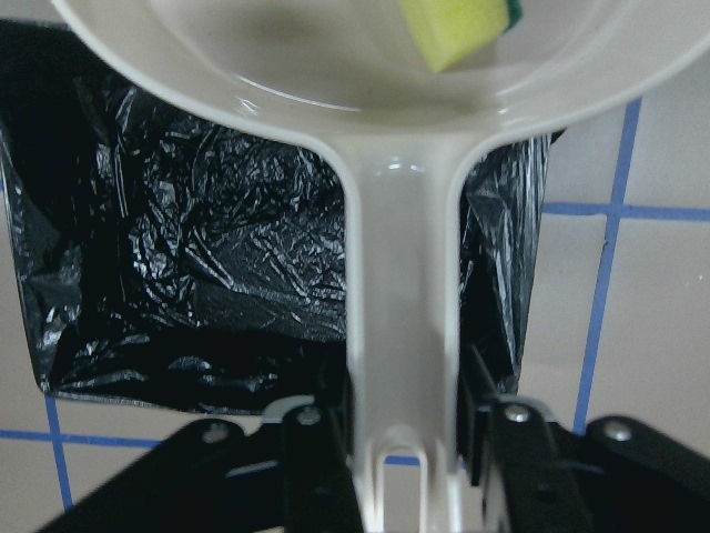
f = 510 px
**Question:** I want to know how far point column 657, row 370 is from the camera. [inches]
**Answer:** About 16.5 in from the camera.

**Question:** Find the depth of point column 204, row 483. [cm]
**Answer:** Maybe 9.2 cm.

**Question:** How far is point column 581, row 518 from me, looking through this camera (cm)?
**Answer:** The camera is 7.8 cm from point column 581, row 518.

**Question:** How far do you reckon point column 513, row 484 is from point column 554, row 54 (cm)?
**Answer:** That's roughly 14.5 cm.

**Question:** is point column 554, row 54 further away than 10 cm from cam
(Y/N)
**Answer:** Y

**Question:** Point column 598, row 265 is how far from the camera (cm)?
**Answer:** That's 40.3 cm.

